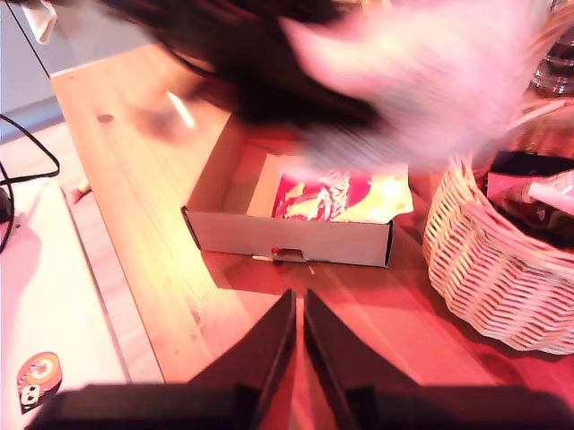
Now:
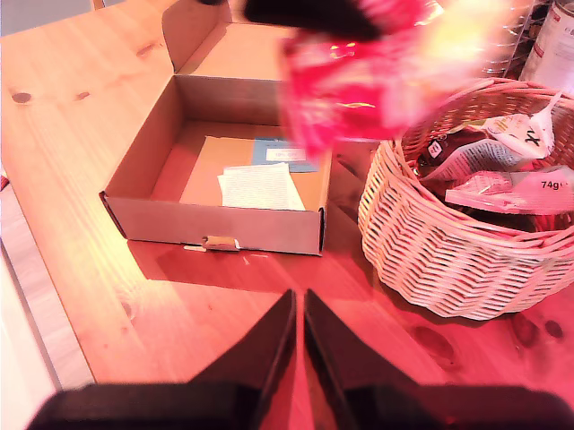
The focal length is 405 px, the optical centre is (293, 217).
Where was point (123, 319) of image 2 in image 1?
[192, 327]
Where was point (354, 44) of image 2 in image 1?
moved
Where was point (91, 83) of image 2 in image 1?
[166, 106]
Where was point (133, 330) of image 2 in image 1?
[201, 337]
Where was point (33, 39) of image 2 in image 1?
[115, 66]
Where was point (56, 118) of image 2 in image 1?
[135, 138]
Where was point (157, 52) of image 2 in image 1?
hidden
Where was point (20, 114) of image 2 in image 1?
[103, 133]
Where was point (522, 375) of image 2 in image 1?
out of view
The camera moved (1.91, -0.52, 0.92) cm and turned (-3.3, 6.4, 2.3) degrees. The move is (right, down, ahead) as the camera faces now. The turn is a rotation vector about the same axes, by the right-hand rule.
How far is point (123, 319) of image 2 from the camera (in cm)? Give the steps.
Same point in image 1: (192, 327)
Lens distortion: small
Corrected for the turn = (192, 327) rotated by (3.3, -6.4, -2.3) degrees = (148, 311)
Shift in x = 148 - 123 = 25 px
Pixels from centre = 148 - 293 = -145 px
Depth = (focal length * move right - pixels from centre * move ahead) / shift = (405 * 1.91 - (-145) * 0.92) / 25 = (773.55 - (-133.4)) / 25 = 906.95 / 25 = 36.3 cm
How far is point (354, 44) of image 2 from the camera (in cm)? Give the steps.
Same point in image 1: it moved, so can't triangulate
Depth by eye: about 21.3 cm
